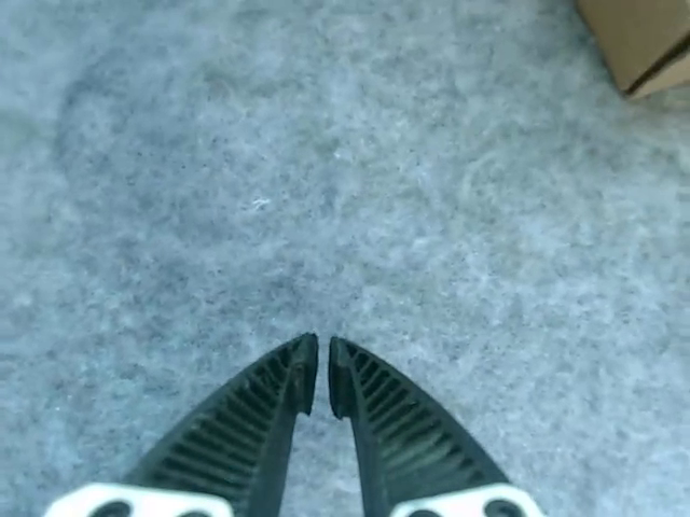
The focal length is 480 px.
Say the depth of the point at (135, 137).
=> 5.9in
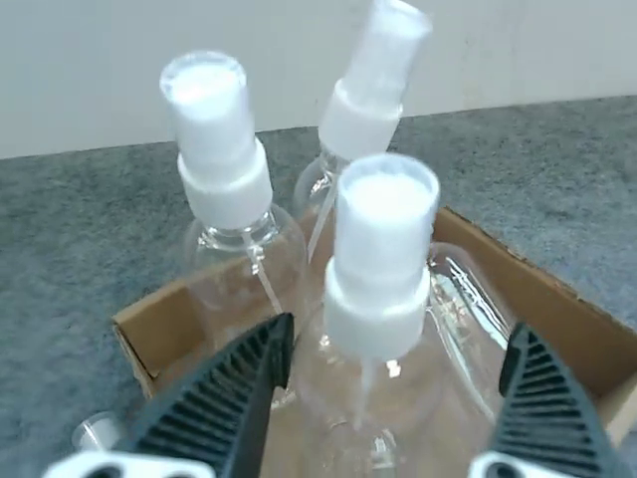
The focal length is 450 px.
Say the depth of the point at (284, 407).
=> 7.5in
